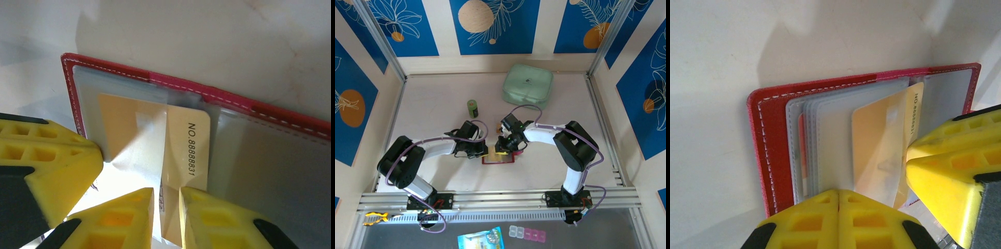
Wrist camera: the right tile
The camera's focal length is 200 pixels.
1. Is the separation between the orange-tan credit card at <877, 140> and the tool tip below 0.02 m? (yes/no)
no
